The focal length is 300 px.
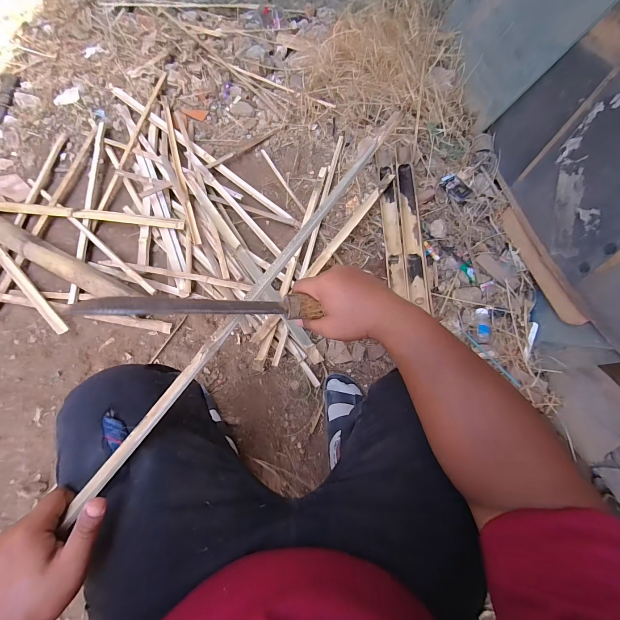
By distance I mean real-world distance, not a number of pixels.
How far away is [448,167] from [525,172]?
240 mm

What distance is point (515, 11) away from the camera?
1.09 metres

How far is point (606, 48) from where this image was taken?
782mm

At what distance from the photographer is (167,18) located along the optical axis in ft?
4.57

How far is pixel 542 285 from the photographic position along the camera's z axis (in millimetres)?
852

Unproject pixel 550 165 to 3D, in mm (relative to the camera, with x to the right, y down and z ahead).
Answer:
(693, -416, 877)

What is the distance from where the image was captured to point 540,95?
0.99 metres

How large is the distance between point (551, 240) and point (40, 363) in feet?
4.65

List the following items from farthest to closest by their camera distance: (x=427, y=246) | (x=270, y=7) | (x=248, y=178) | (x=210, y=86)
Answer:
(x=270, y=7), (x=210, y=86), (x=248, y=178), (x=427, y=246)

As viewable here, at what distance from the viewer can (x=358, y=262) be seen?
98.8cm

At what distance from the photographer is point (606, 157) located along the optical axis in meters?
0.72

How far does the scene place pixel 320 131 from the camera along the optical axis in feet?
3.99

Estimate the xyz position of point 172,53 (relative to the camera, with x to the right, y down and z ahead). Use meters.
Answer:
(-0.571, -1.064, 1.262)

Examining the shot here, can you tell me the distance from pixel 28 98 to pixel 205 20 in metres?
0.86

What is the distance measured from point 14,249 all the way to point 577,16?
6.030 feet

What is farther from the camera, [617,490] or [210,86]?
[210,86]

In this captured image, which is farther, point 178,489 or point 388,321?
point 178,489

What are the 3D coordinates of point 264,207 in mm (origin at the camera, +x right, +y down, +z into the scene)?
(-161, -362, 1071)

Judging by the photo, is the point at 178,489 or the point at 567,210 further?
the point at 567,210

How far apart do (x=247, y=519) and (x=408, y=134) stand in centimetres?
129.4

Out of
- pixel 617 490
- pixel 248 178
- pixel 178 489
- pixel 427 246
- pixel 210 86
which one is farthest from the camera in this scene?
pixel 210 86

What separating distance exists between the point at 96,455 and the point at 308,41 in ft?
5.58

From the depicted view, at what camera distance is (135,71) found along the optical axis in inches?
48.36
